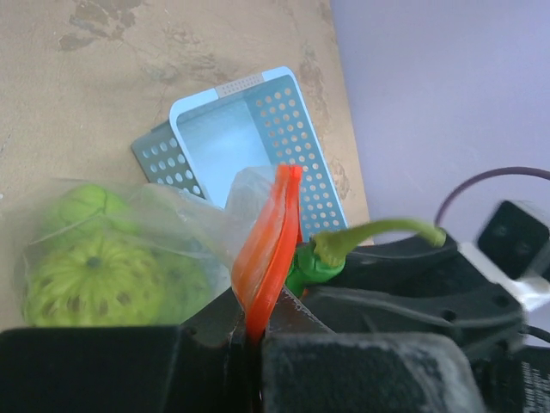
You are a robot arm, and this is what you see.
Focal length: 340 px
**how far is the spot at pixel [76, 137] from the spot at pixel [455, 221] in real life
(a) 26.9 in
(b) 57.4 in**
a

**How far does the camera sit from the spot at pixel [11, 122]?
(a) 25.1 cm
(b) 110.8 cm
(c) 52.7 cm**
a

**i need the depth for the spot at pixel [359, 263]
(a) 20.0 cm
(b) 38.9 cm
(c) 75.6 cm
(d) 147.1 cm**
a

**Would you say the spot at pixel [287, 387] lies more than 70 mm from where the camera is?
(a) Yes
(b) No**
b

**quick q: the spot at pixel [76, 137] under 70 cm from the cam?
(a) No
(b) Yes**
b

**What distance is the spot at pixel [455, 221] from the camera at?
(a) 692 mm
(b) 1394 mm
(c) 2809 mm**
a

